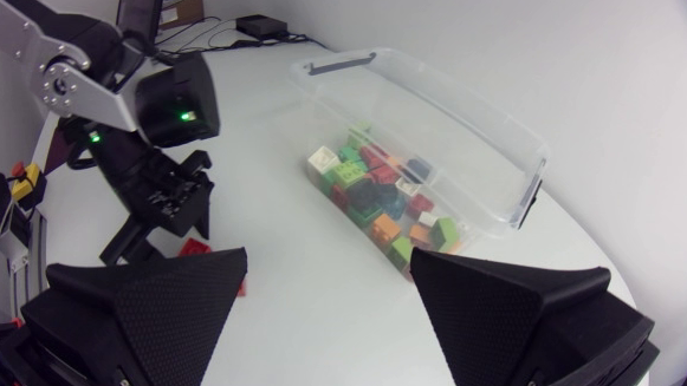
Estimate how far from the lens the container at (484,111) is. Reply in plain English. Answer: The estimated depth of the container at (484,111) from the camera is 29.7 centimeters.
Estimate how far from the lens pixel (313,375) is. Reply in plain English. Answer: The estimated depth of pixel (313,375) from the camera is 22.9 centimeters.
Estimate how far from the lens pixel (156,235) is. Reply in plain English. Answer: The estimated depth of pixel (156,235) from the camera is 30.2 centimeters.
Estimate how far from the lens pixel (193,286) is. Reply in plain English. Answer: The estimated depth of pixel (193,286) from the camera is 6.1 centimeters.
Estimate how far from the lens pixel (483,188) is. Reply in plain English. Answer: The estimated depth of pixel (483,188) from the camera is 33.3 centimeters.
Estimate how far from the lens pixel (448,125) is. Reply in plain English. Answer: The estimated depth of pixel (448,125) from the camera is 34.1 centimeters.
